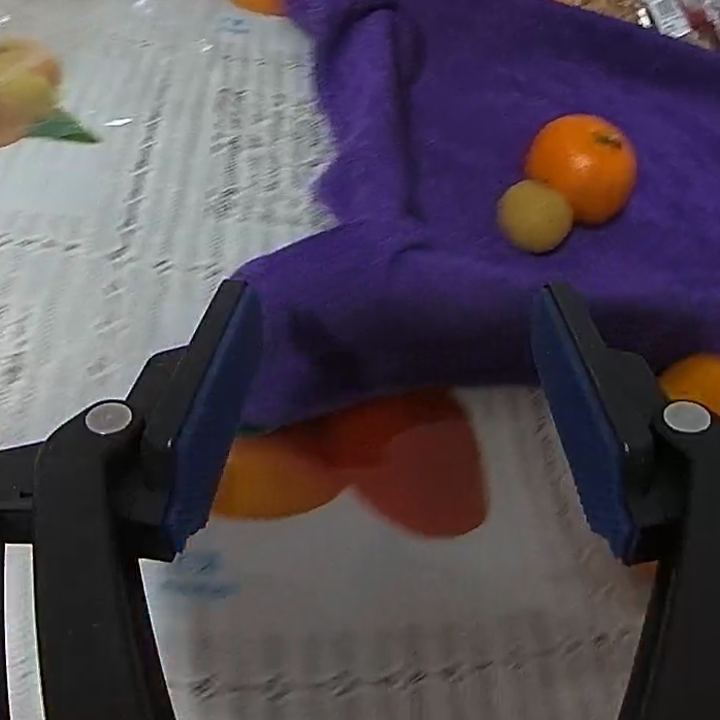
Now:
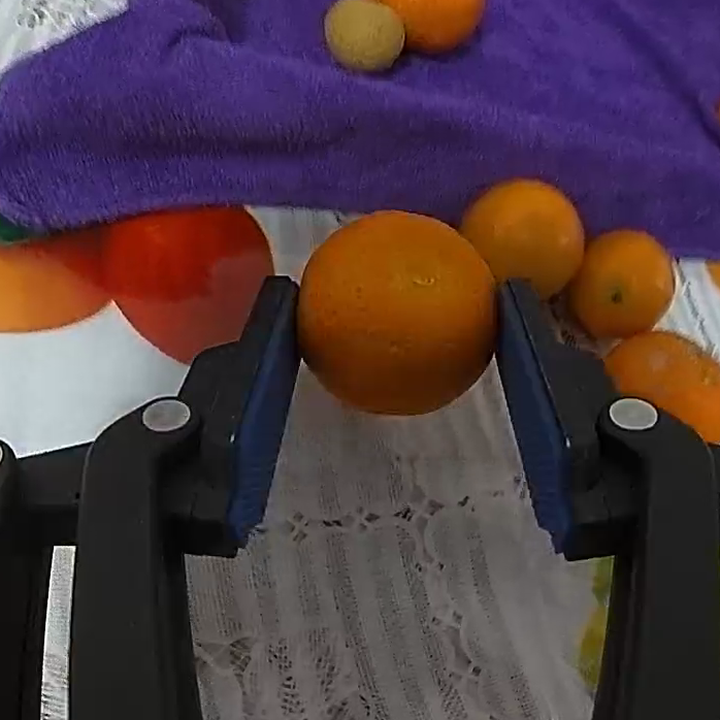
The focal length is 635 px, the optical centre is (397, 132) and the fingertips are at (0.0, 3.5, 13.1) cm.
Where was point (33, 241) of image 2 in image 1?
[268, 434]
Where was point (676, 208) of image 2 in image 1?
out of view
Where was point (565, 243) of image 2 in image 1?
out of view
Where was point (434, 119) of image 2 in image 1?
[607, 297]
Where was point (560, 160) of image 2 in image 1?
[709, 318]
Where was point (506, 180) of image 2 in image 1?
[674, 347]
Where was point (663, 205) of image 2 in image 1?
out of view
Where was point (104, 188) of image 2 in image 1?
[330, 384]
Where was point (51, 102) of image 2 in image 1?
[285, 315]
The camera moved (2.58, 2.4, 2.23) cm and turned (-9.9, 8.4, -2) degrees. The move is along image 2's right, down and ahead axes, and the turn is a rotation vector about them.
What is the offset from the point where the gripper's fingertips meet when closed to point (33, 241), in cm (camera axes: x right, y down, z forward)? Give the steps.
Match in image 1: (268, 434)
Lens distortion: too large to triangulate
Depth by eye: about 12.4 cm
Right of the camera: about -8.2 cm
Down from the camera: about 2.5 cm
From the fingertips = (right, down, depth) - fingertips = (-8.2, 2.5, 12.4) - (0.0, 3.5, 13.1) = (-8.2, -1.0, -0.7) cm
Between the fingers? no
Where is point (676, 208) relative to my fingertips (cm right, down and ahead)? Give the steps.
Match in image 1: out of view, so can't triangulate
Depth by eye: about 19.1 cm
Right of the camera: about 9.0 cm
Down from the camera: about 2.5 cm
From the fingertips = (right, down, depth) - fingertips = (9.0, 2.5, 19.1) - (0.0, 3.5, 13.1) = (9.0, -1.0, 6.0) cm
Between the fingers? no
